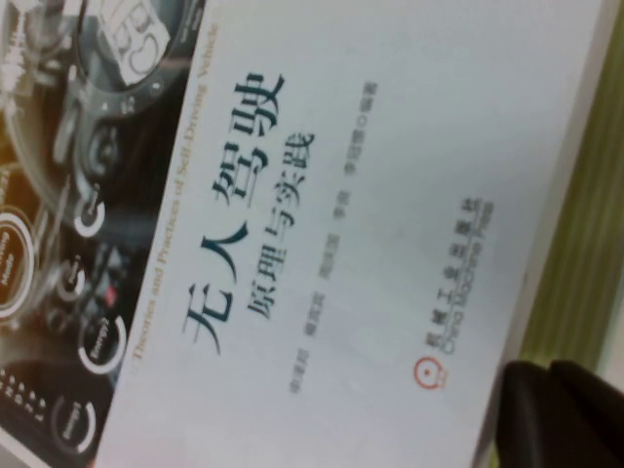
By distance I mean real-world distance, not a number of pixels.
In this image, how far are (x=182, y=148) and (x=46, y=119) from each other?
7.1cm

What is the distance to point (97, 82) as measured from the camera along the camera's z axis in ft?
0.641

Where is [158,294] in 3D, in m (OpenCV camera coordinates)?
(-0.043, 0.013, 0.170)

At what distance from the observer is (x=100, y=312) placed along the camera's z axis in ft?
0.603

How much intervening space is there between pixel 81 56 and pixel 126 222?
6.5cm

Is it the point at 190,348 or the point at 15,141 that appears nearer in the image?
the point at 190,348

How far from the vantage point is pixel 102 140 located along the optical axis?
191 millimetres

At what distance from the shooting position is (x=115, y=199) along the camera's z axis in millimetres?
185

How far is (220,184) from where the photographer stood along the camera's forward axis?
0.524 feet

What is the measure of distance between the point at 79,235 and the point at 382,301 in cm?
11.3

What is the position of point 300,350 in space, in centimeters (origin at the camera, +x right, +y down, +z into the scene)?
(-0.1, 2.4, 14.0)

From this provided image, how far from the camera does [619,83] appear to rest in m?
0.137

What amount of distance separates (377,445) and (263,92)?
0.091 m

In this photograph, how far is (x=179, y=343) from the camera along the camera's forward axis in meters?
0.164

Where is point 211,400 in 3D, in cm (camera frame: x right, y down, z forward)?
(-2.5, 4.0, 15.6)

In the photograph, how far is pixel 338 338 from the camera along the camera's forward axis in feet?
0.442

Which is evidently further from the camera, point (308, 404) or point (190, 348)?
point (190, 348)

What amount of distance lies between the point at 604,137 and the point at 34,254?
7.09 inches

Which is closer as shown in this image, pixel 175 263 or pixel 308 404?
pixel 308 404

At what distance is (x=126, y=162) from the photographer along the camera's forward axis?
0.604 feet

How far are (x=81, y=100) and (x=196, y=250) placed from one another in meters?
0.077

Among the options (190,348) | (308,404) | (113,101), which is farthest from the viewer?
(113,101)

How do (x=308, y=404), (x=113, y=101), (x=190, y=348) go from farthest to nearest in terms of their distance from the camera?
(x=113, y=101) → (x=190, y=348) → (x=308, y=404)
